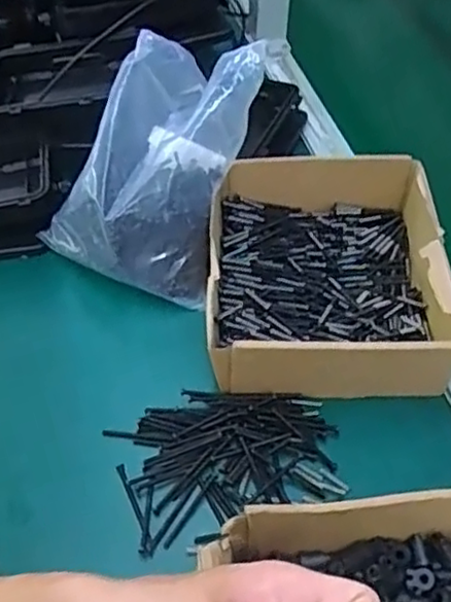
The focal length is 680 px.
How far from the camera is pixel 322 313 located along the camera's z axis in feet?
1.86

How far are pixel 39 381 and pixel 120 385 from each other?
0.07m

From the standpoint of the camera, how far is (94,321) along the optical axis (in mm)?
588

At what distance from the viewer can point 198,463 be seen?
0.49 metres

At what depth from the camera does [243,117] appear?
23.44 inches

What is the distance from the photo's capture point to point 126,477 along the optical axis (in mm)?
490

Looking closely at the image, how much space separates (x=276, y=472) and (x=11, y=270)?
12.46 inches

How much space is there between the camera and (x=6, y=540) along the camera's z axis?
460 millimetres

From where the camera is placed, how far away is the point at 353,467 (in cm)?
50.4

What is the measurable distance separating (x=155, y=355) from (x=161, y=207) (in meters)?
0.12

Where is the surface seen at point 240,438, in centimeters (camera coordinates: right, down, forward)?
(1.0, 10.3, 50.1)

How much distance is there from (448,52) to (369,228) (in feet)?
2.12

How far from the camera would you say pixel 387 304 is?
0.58 m

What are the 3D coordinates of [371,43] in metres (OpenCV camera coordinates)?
(0.257, -0.456, 1.254)

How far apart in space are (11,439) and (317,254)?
303 mm

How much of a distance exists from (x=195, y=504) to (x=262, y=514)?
93 millimetres

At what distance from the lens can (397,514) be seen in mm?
419

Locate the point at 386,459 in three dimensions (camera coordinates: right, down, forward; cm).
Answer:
(11.9, 11.9, 50.9)
